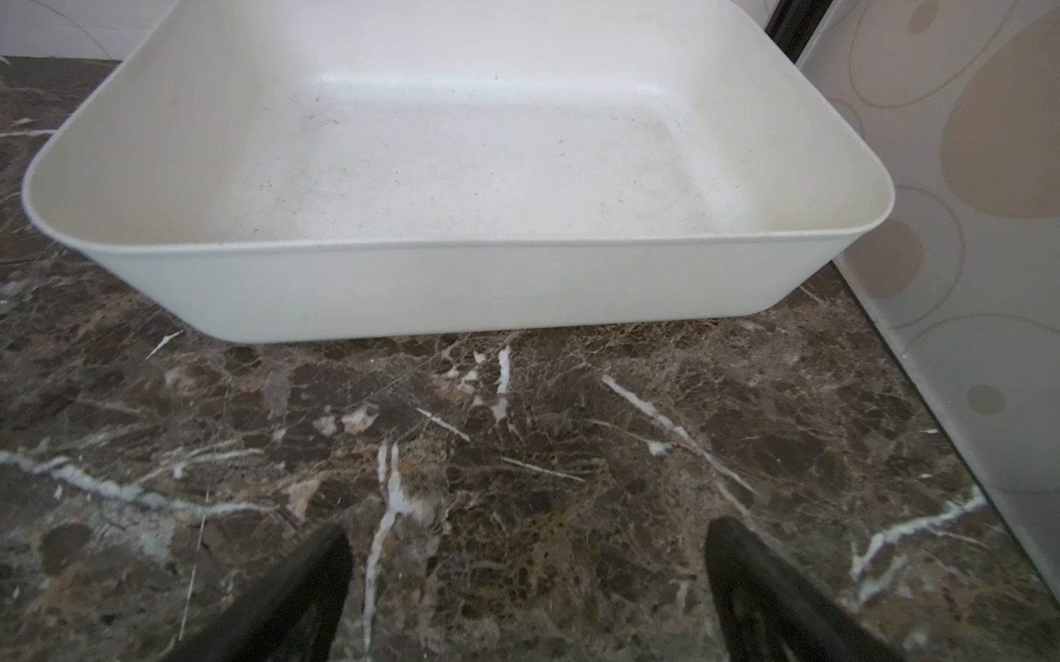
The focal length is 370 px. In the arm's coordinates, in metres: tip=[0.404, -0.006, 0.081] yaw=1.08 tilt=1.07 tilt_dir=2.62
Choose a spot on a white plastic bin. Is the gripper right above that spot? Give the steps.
White plastic bin: at (329, 169)
Spot straight below the gripper: (515, 562)
Offset right in the picture ≈ -0.135 m
Offset up in the picture ≈ 0.220 m
Picture right, in the arm's axes = (cos(yaw), sin(yaw)) = (cos(1.08), sin(1.08)) = (0.471, 0.882)
Picture up, in the arm's axes = (-sin(yaw), cos(yaw)) = (-0.882, 0.471)
Move = offset right * picture right + offset up * picture up = -0.135 * (0.471, 0.882) + 0.220 * (-0.882, 0.471) = (-0.258, -0.015) m
New position = tip + move = (0.404, -0.006) + (-0.258, -0.015) = (0.146, -0.021) m
Distance to move = sqrt((-0.258)^2 + (-0.015)^2) = 0.258 m
Lined up (within 0.02 m)? 0.258 >= 0.02, so no
